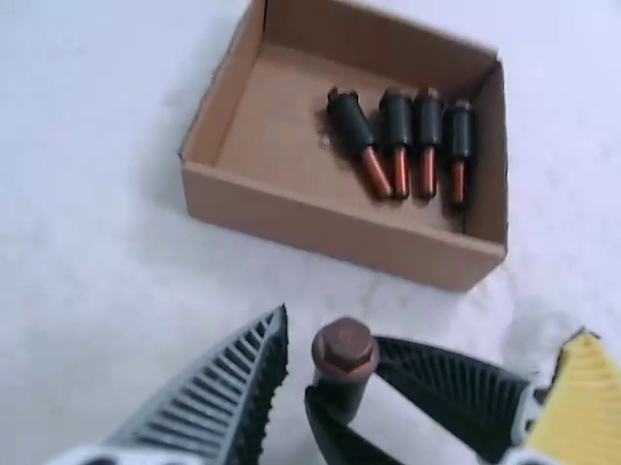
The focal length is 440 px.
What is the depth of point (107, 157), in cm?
23.8
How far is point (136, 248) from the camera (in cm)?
21.6
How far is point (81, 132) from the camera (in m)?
0.243
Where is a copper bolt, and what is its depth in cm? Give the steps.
Location: (382, 188)
Edges: (365, 149), (387, 198)
Size in pixels = sqrt((387 - 365)**2 + (198 - 149)**2) = 54 px
Physical size ~ 3.1 cm
Depth = focal length * physical size / size in pixels = 440 * 3.1 / 54 = 25.3 cm
